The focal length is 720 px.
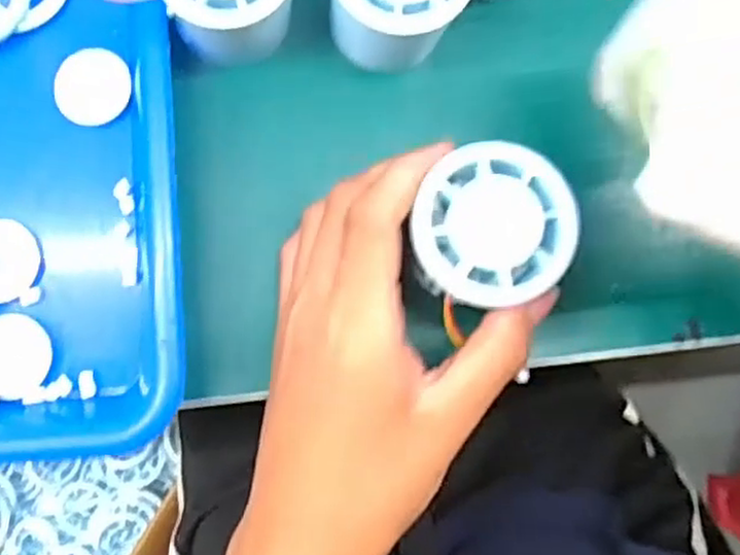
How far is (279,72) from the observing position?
330mm

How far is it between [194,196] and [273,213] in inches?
1.50

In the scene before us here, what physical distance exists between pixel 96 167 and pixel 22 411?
104 millimetres

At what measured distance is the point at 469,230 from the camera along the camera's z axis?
261 mm

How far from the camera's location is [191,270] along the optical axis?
0.306 metres

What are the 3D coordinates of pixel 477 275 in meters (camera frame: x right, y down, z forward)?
(0.037, -0.001, 0.259)

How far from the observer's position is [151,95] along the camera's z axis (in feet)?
0.903

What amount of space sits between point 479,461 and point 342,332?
0.886ft

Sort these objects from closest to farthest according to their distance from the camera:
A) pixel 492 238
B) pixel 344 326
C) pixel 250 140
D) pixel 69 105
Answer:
pixel 344 326, pixel 492 238, pixel 69 105, pixel 250 140

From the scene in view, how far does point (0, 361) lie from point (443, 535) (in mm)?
279

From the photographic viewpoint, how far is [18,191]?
0.950 ft

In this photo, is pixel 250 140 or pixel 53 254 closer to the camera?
pixel 53 254

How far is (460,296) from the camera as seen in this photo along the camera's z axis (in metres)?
0.259

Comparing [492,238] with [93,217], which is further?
[93,217]

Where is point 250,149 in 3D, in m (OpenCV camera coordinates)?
(-0.055, -0.059, 0.324)

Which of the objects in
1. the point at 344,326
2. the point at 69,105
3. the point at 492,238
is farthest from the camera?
the point at 69,105

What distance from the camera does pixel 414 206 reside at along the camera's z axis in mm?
260

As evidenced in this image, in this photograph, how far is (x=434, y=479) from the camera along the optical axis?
26.0 centimetres

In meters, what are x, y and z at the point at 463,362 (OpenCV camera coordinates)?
(0.032, 0.029, 0.260)

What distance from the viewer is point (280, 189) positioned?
1.086ft

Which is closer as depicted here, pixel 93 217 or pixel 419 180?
pixel 419 180

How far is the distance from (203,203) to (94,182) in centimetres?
4.7

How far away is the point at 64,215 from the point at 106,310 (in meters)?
0.044
